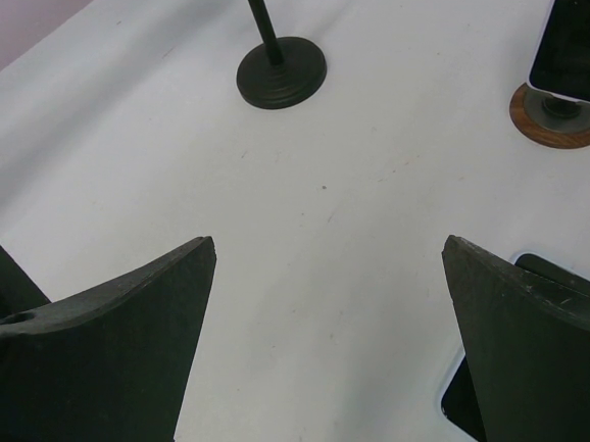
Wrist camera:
The left/right displacement of the black clamp stand located at x=282, y=71 relative to the tool tip is 57 millimetres left.
Measured along the approach axis, the fingertips are short of the black clamp stand located at x=282, y=71 by 337 millimetres.
